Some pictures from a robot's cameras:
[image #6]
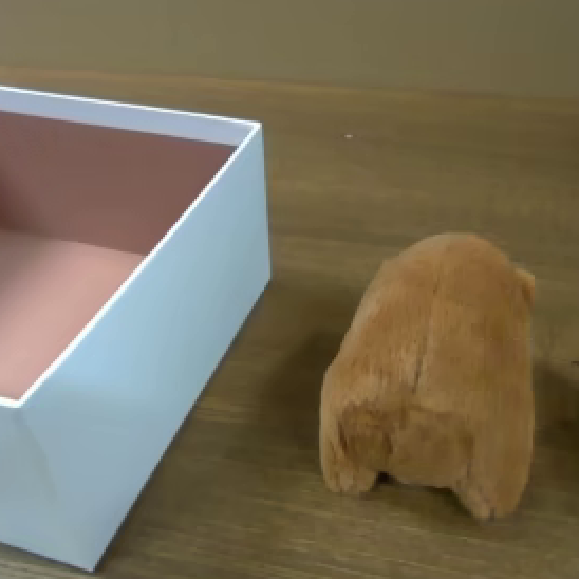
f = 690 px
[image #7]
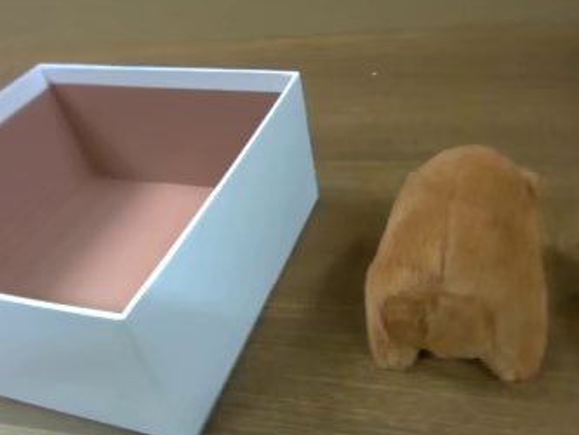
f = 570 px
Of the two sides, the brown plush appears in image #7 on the right.
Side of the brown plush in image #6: right.
